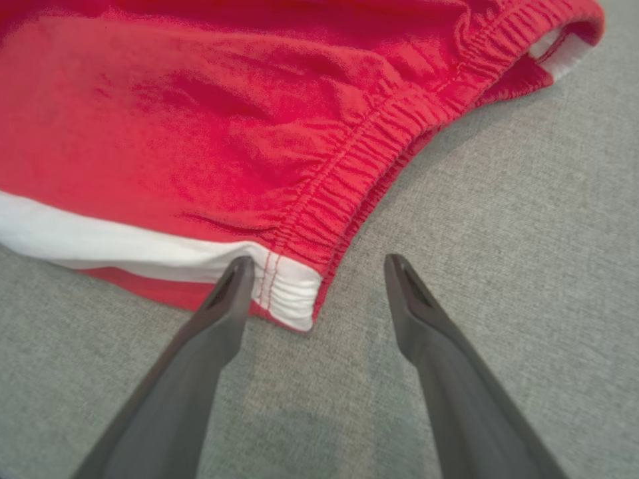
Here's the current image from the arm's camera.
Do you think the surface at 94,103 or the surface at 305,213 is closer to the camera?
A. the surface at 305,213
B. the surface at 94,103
A

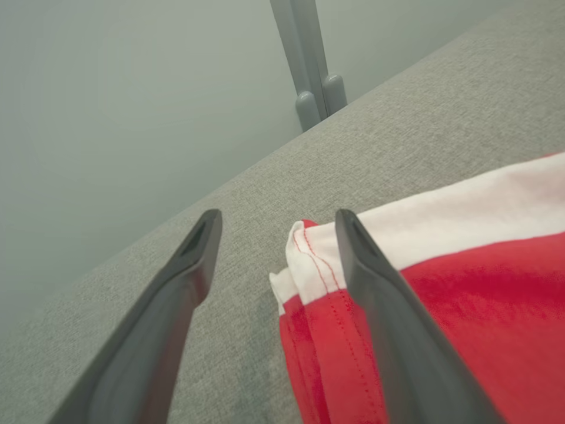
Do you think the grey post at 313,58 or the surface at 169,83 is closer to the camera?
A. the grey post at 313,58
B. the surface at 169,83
B

